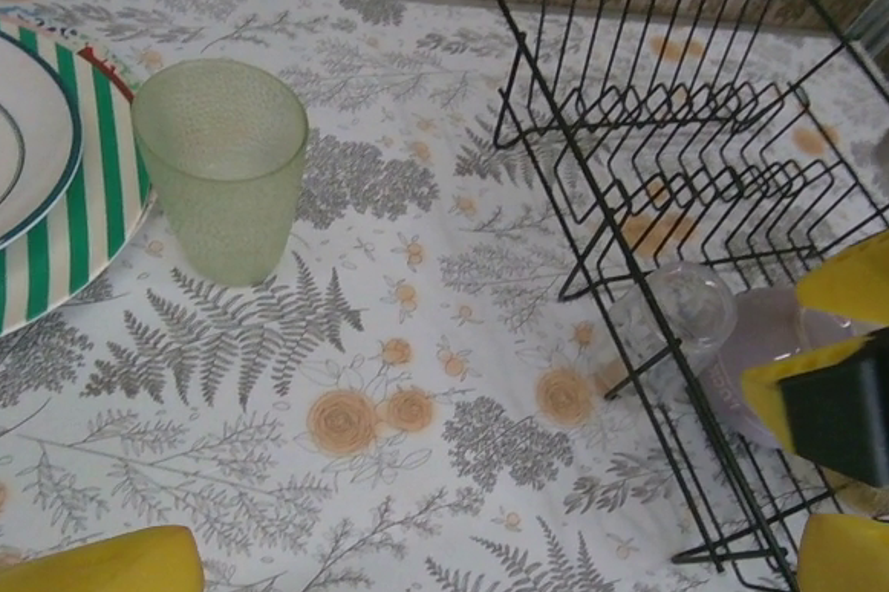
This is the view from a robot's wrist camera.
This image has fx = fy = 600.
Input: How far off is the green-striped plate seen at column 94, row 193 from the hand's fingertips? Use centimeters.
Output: 36.9 centimeters
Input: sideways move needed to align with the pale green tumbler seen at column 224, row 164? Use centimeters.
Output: left: 15.6 centimeters
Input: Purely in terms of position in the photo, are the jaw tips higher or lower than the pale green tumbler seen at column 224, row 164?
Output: lower
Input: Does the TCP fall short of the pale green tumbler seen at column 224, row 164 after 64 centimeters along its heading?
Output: no
